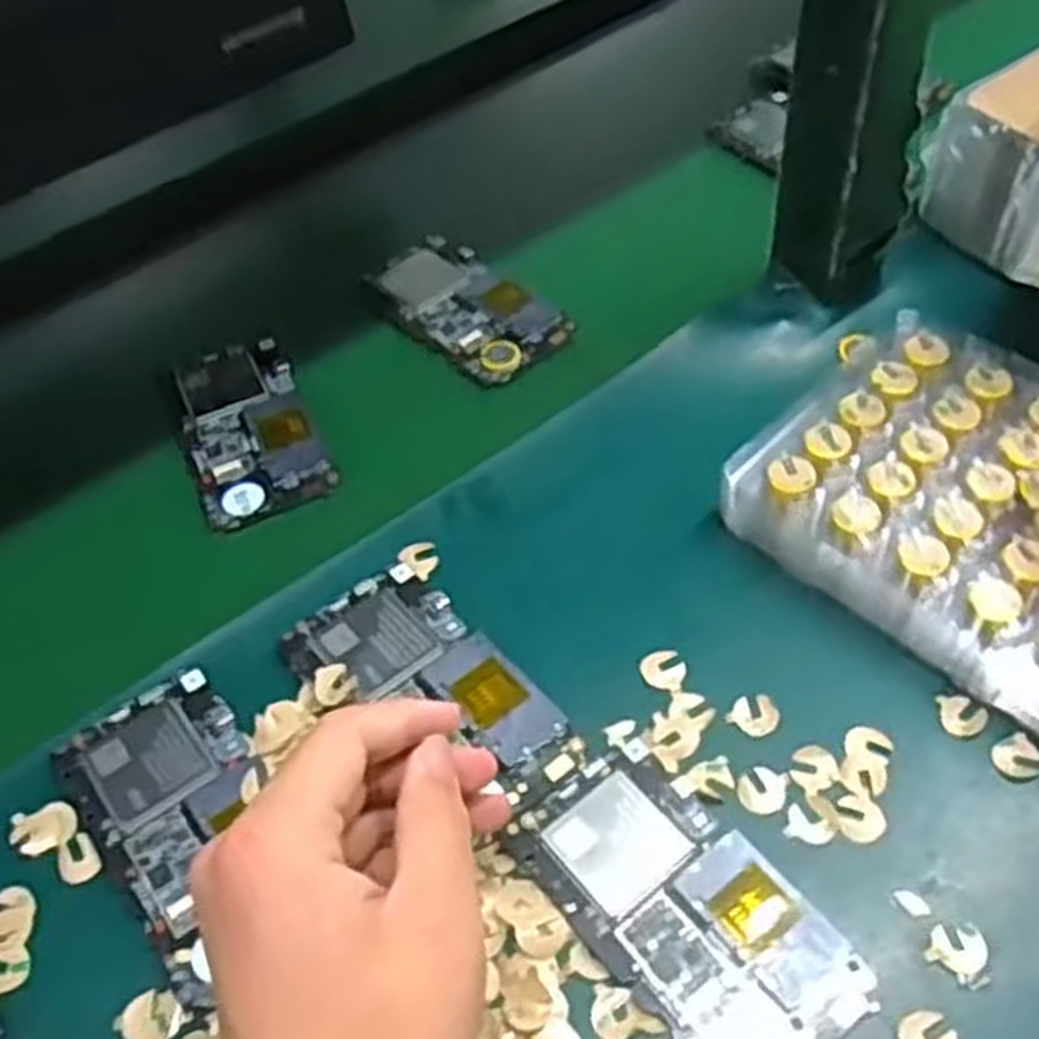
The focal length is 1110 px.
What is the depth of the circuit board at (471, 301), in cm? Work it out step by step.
Edge pixels: (395, 257), (537, 361)
Actual size ~ 9.8 cm
Apparent size = sqrt((537 - 395)**2 + (361 - 257)**2) = 176 px
Depth = focal length * actual size / apparent size = 1110 * 9.8 / 176 = 61.8 cm
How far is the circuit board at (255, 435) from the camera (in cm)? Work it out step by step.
Edge pixels: (215, 352), (278, 513)
Actual size ~ 8.8 cm
Apparent size = sqrt((278 - 215)**2 + (513 - 352)**2) = 173 px
Depth = focal length * actual size / apparent size = 1110 * 8.8 / 173 = 56.5 cm
